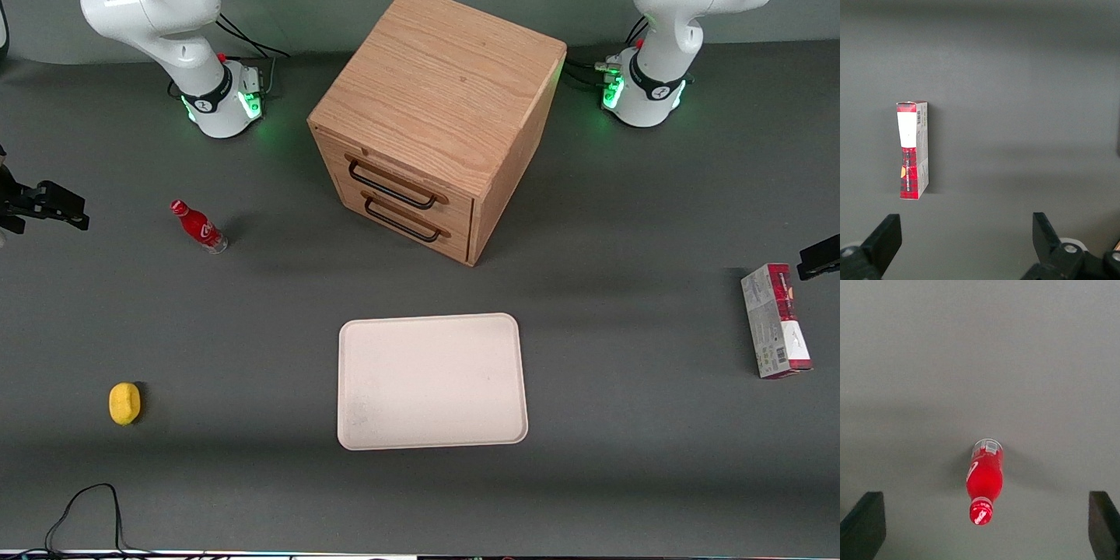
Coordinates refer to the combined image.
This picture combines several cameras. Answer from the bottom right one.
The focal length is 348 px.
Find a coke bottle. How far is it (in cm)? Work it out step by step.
Position in the image: (984, 480)
Endpoints: (966, 482), (1003, 482)
Apparent span = 1003 − 966 = 37 px
Physical span ≈ 5.0 cm
Depth = focal length × physical span ÷ apparent span = 348 × 5.0 ÷ 37 = 47.0 cm
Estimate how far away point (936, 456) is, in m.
0.596
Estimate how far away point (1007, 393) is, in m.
0.577
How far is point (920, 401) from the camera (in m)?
0.575
